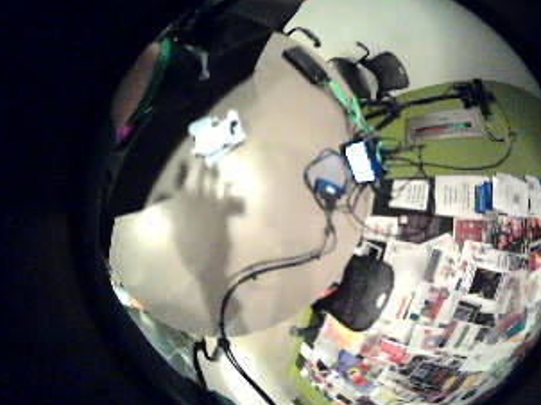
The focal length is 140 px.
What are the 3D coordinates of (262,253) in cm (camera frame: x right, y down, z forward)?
(-2.1, 11.1, 29.0)

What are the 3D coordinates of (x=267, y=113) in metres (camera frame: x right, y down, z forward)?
(-0.015, -0.202, 0.278)

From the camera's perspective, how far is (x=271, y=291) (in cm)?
29.8

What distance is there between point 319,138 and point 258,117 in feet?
0.555

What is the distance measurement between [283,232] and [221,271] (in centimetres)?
16.2

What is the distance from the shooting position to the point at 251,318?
28.3 centimetres

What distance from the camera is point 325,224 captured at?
34.7 centimetres

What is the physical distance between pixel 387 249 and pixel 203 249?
40.70 inches

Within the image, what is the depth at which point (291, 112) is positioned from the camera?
29.6 centimetres

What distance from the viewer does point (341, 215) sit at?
368 mm

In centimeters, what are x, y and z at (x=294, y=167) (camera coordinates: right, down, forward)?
(5.4, -8.2, 30.8)

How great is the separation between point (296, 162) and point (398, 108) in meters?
0.498

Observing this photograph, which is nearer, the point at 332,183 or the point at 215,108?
the point at 215,108

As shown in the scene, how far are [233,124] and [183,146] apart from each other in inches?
4.16

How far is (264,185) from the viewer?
287 millimetres

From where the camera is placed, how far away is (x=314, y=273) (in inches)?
13.38

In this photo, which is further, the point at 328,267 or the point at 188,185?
the point at 328,267

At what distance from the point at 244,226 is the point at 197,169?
0.143 m

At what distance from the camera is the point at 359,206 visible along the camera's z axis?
394 mm

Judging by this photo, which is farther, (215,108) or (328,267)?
(328,267)

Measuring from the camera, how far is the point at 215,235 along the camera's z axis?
258 mm
